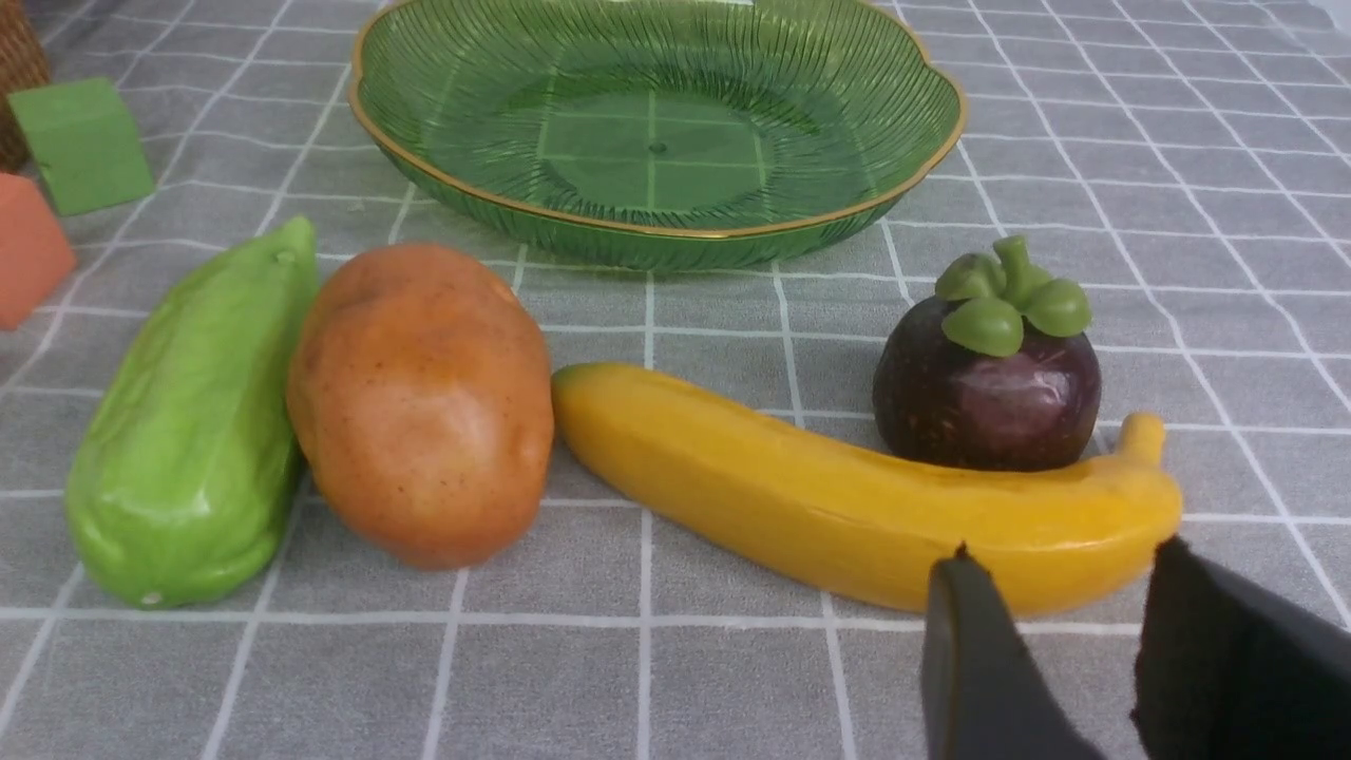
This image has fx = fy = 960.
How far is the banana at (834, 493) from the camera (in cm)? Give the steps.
Physical size ≈ 15.6 cm
Endpoints: (591, 471), (1177, 526)
Size in the image = √((1177 − 591)² + (526 − 471)²) = 589 px
Distance from the camera = focal length × physical size / size in the image = 960 × 15.6 / 589 = 25.4 cm
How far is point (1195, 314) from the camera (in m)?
0.37
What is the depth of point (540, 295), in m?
0.35
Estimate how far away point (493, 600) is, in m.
0.25
